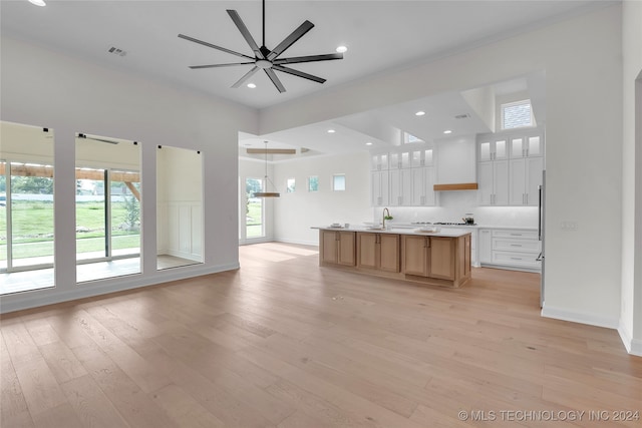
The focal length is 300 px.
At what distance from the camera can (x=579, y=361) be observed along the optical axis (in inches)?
98.9

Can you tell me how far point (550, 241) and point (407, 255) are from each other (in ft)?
7.08

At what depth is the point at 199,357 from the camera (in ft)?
8.54

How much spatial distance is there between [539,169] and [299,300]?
5625mm

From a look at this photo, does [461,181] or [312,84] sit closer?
[312,84]

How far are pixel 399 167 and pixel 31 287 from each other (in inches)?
304

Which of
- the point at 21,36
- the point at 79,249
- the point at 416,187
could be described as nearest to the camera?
the point at 21,36

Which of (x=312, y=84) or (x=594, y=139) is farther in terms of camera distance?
(x=312, y=84)

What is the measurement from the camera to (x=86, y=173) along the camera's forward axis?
556 centimetres

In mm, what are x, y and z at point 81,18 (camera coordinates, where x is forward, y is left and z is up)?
(3541, 2839, 2321)

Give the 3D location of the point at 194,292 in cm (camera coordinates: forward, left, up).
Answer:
(464, 198, -122)

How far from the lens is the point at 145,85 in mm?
5066

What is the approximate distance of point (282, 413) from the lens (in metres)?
1.88

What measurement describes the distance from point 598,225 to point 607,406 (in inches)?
82.1

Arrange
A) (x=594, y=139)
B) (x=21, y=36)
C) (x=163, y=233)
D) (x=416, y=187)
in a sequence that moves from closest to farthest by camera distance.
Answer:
(x=594, y=139)
(x=21, y=36)
(x=163, y=233)
(x=416, y=187)

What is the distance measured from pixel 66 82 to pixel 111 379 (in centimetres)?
423

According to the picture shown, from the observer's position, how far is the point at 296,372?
7.72 ft

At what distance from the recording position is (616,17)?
3.22 meters

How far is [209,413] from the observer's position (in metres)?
1.88

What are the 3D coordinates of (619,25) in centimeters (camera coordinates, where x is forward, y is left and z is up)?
(320, -320, 202)

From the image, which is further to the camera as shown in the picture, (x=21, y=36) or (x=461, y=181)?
(x=461, y=181)

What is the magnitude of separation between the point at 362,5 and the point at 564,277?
3.84m

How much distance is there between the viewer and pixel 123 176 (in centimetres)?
630
